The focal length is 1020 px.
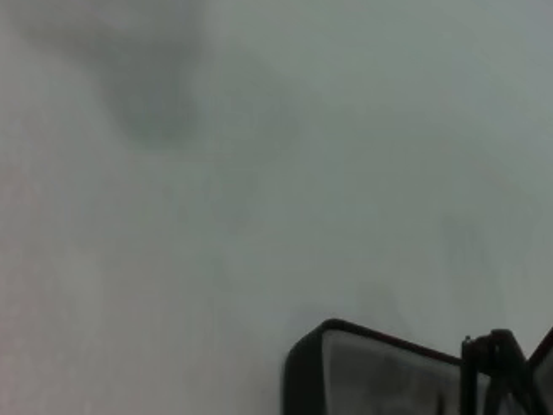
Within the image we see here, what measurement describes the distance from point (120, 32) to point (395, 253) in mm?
99

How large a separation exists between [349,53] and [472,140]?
54mm

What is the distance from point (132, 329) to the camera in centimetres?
23.0

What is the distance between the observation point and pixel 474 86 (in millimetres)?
364

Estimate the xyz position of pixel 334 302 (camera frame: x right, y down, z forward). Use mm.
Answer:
(15, 25, 269)

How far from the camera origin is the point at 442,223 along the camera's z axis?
315 mm

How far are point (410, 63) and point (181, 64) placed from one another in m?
0.098

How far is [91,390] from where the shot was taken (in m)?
0.215

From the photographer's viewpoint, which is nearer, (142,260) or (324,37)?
(142,260)

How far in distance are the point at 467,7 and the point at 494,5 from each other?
0.019 m

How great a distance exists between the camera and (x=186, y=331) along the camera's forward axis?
9.38 inches

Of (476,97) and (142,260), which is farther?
(476,97)

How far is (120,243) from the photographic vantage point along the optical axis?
0.240m

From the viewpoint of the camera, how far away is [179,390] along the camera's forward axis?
0.745 ft

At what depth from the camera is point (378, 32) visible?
34.5cm

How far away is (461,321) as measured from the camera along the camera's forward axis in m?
0.293

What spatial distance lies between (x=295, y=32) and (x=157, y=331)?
0.123 metres

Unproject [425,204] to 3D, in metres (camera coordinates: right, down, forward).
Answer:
(0.046, -0.001, 0.315)

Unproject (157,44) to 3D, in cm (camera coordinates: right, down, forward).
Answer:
(-3.2, -4.4, 28.0)

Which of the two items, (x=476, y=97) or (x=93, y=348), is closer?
(x=93, y=348)

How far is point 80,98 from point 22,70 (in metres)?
0.015
